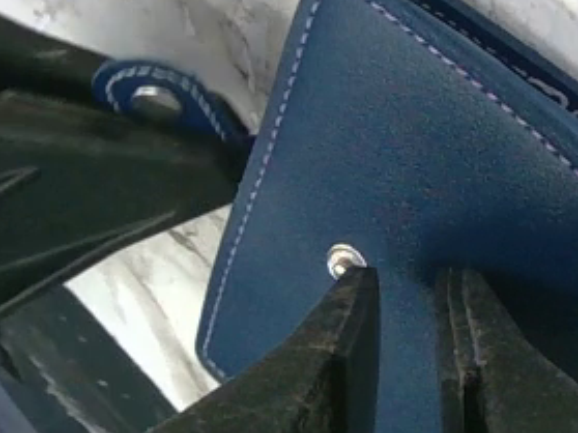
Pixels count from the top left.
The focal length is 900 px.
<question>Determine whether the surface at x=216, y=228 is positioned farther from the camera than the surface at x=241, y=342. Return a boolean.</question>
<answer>true</answer>
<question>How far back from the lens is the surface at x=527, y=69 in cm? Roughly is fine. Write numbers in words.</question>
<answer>fourteen centimetres</answer>
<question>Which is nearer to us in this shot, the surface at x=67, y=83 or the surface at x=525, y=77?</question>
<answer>the surface at x=525, y=77</answer>
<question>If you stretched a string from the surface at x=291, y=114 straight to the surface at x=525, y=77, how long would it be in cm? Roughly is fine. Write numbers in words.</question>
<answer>four centimetres</answer>
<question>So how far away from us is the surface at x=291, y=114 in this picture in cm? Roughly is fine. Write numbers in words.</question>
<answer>sixteen centimetres</answer>
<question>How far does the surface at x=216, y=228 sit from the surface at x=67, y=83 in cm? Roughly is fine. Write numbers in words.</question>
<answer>eight centimetres</answer>
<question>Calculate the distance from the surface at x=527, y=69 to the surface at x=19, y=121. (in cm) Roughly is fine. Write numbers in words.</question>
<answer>nine centimetres</answer>
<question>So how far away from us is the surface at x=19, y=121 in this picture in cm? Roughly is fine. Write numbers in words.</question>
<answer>seventeen centimetres</answer>
